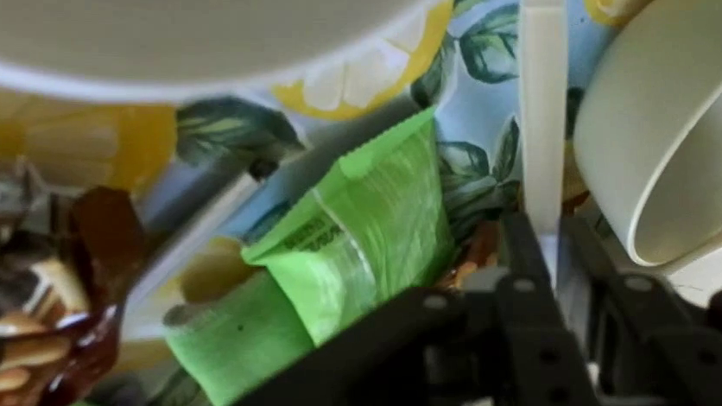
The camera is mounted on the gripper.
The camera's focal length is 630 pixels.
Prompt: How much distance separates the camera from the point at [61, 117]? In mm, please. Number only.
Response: 165

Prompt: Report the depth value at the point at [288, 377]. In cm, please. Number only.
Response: 10.1

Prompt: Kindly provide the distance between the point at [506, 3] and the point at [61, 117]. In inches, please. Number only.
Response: 5.7

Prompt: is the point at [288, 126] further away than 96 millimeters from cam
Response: Yep.

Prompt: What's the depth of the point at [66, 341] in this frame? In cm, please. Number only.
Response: 17.6

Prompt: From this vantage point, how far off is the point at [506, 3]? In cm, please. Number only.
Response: 22.0

